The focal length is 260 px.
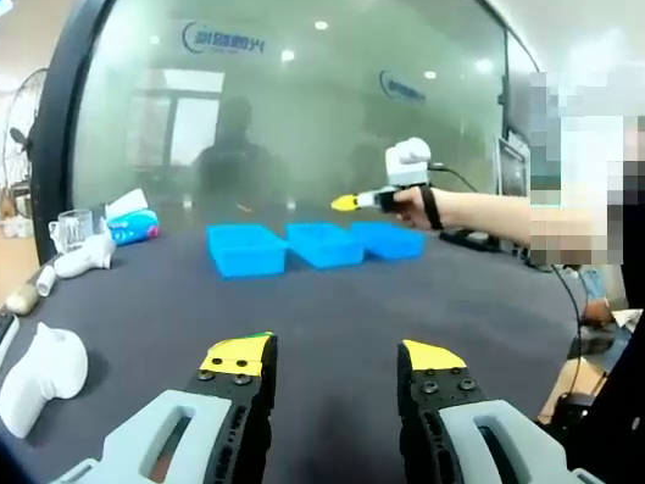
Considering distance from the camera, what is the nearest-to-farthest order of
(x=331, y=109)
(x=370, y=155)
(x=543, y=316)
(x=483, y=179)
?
(x=543, y=316) < (x=331, y=109) < (x=370, y=155) < (x=483, y=179)

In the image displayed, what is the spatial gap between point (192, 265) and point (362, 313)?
30.8 centimetres

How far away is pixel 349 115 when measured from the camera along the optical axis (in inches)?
28.69

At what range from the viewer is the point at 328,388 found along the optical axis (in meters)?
0.198

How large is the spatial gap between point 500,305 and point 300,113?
0.671 meters

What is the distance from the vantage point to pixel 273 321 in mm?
296

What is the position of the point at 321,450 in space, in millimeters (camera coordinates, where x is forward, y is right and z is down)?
(135, -4, 143)

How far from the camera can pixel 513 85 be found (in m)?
0.546

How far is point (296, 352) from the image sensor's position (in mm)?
243

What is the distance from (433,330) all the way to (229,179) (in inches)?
22.96

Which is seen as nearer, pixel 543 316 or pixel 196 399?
pixel 196 399

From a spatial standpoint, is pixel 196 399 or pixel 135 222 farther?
pixel 135 222

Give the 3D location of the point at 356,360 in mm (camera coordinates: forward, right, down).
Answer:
(238, 32, 119)

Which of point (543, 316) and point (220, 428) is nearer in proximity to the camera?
point (220, 428)

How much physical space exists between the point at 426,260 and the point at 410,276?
0.132 meters

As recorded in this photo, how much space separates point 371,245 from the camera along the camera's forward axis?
59.9 cm

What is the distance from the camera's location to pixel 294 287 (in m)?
0.397

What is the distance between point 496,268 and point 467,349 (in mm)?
409

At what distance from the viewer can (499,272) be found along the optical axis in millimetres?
523

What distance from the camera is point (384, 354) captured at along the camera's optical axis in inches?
9.80

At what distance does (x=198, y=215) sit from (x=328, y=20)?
0.710m

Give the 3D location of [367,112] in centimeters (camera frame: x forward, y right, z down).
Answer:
(75.3, 14.1, -41.7)

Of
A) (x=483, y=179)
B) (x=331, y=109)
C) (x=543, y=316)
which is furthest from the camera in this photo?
(x=483, y=179)
